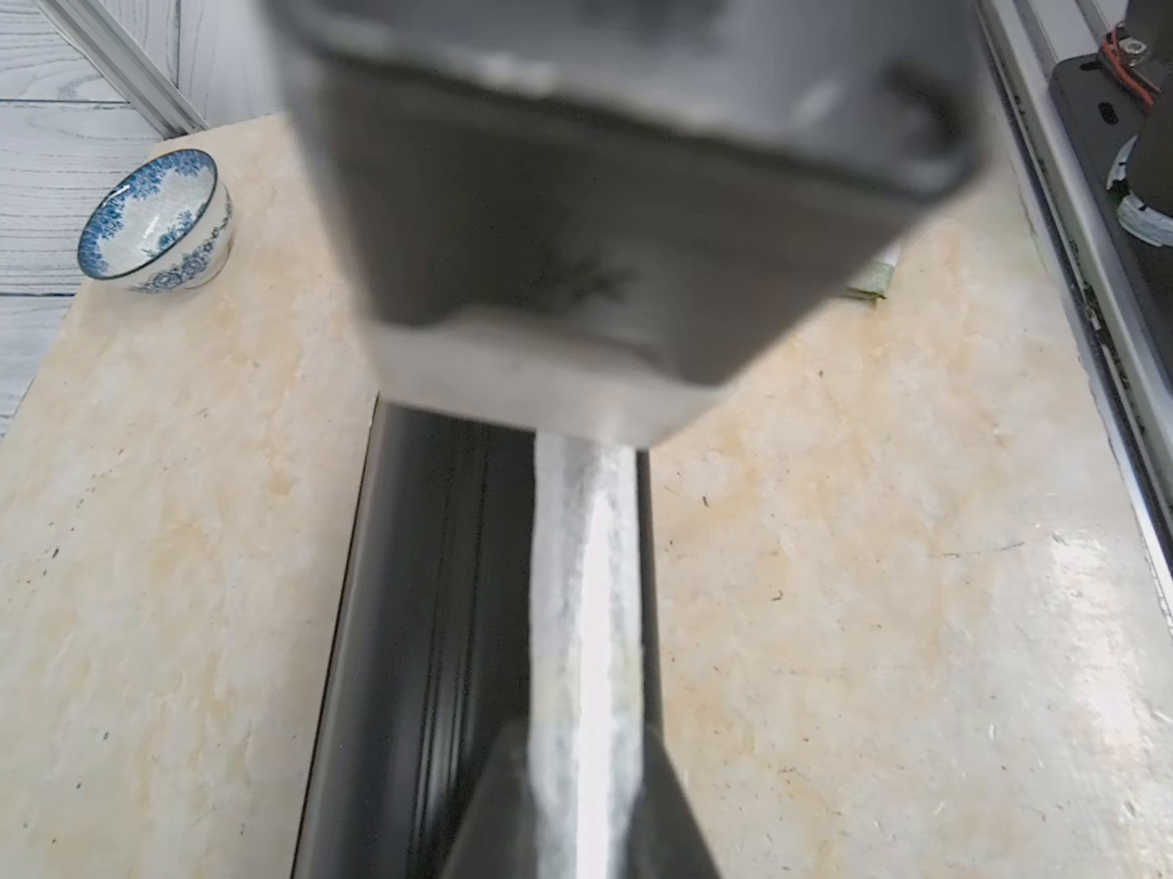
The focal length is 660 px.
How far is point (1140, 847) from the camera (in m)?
0.218
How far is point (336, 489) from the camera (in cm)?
37.5
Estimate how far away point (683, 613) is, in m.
0.293
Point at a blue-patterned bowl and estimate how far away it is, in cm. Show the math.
Pixel: (140, 217)
Opposite edges: (79, 267), (229, 195)
Span in pixels = √((229 - 79)² + (267 - 195)²) = 166 px
Real span ≈ 11.9 cm
Distance = focal length · real span / span in pixels = 660 · 11.9 / 166 = 47.3 cm
